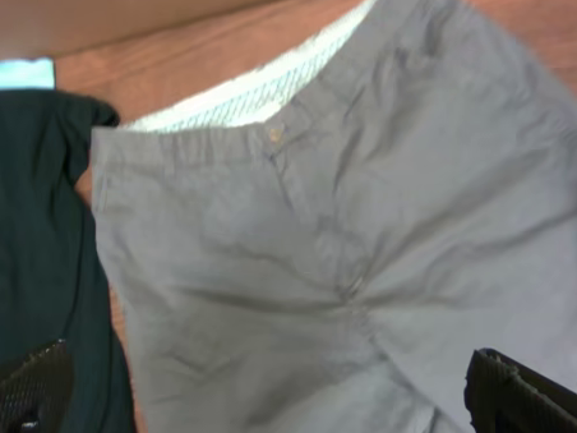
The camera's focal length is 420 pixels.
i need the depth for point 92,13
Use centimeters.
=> The depth is 42.4 cm.
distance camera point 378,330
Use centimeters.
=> Close to 42.6 cm.
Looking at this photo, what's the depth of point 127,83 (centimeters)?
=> Close to 47.1 cm.
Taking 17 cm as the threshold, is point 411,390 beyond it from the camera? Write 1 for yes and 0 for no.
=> 1
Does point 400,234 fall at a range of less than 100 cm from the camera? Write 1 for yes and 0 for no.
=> 1
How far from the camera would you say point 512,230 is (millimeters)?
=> It's about 436 mm away.
